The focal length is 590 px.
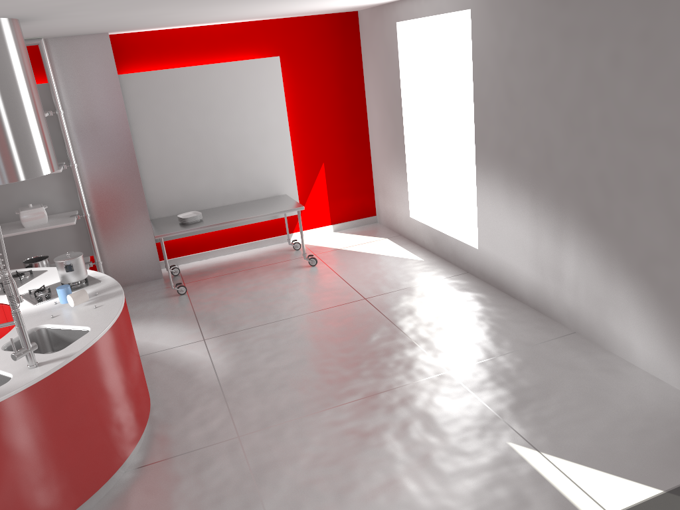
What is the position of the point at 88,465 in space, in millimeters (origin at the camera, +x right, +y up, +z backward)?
(-1343, -1127, -3147)

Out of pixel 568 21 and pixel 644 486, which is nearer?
pixel 644 486

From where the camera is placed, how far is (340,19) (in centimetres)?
688

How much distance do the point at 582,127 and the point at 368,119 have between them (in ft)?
12.2

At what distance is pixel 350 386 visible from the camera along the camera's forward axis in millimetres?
4102

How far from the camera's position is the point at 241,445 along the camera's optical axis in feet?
11.8

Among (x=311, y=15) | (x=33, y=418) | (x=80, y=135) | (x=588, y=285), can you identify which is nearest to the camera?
(x=33, y=418)

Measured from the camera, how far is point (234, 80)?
6.36 meters

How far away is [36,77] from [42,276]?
107 inches

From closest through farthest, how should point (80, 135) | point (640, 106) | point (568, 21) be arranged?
point (640, 106)
point (568, 21)
point (80, 135)

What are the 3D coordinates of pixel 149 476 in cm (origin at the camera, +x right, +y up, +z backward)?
(-111, -129, -342)

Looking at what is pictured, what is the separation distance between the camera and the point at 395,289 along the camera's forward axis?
5602 mm

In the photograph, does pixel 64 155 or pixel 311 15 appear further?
pixel 311 15

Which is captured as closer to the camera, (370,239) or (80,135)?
(80,135)

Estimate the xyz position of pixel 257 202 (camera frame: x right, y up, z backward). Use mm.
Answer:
(-928, 585, -6613)

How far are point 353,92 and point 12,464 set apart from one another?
5576mm

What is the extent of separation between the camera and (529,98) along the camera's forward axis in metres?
4.39

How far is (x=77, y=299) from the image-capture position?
11.8ft

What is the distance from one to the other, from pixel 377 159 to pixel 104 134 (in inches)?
124

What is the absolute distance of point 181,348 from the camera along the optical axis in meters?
4.92

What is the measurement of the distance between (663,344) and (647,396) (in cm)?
35

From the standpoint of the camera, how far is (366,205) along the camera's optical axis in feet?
25.1

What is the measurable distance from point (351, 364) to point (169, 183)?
3.24m
